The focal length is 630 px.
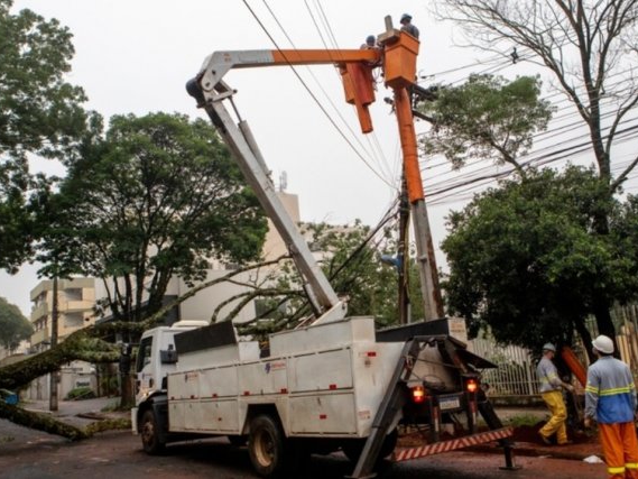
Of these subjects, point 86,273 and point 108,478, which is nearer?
point 108,478

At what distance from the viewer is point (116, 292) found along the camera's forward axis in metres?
24.0

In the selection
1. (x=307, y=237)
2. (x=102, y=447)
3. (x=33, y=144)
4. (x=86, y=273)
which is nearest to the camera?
(x=102, y=447)

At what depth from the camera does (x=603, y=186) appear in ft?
35.0

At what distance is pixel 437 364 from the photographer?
304 inches

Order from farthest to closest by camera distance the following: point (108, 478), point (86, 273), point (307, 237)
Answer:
point (307, 237) → point (86, 273) → point (108, 478)

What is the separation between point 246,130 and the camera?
10319 millimetres

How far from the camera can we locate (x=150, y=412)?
39.1 ft

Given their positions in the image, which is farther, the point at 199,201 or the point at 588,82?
the point at 199,201

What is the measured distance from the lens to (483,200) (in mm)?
11221

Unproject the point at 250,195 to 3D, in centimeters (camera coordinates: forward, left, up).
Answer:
(2312, 251, 161)

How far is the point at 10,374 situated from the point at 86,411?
14.2 m

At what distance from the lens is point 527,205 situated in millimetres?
10323

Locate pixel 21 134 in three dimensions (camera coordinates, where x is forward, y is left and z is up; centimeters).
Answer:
(1807, 854, 303)

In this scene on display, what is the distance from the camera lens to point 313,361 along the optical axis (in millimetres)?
7484

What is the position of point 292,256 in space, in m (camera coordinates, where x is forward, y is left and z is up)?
(10.14, 0.43, -0.27)

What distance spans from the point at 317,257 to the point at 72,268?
12.7 metres

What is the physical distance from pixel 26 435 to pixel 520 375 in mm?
13275

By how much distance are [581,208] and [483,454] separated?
442cm

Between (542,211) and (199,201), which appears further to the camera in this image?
(199,201)

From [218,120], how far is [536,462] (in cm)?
678

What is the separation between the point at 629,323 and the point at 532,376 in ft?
9.47

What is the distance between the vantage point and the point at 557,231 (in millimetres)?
9800
